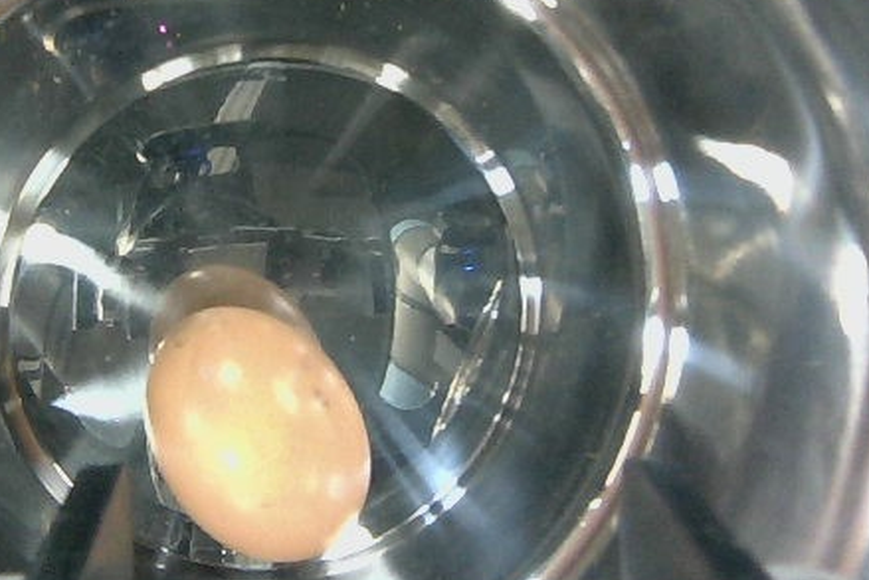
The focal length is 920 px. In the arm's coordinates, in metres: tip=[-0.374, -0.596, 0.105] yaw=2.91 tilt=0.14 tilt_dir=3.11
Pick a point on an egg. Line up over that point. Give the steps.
Egg: at (250, 412)
Spot straight below the gripper: (332, 419)
Gap right in the picture: about -0.017 m
Gap up in the picture: about 0.003 m
Picture right, in the arm's axes = (cos(yaw), sin(yaw)) = (cos(2.91), sin(2.91)) = (-0.973, 0.230)
Picture up, in the arm's axes = (-sin(yaw), cos(yaw)) = (-0.230, -0.973)
Move = gap right * picture right + gap up * picture up = -0.017 * (-0.973, 0.230) + 0.003 * (-0.230, -0.973) = (0.016, -0.007) m
Target = tip + move = (-0.374, -0.596) + (0.016, -0.007) = (-0.358, -0.603) m
Length of the move = sqrt(0.016^2 + (-0.007)^2) = 0.017 m
Lined up before moving (within 0.02 m)? 0.017 < 0.02, so yes
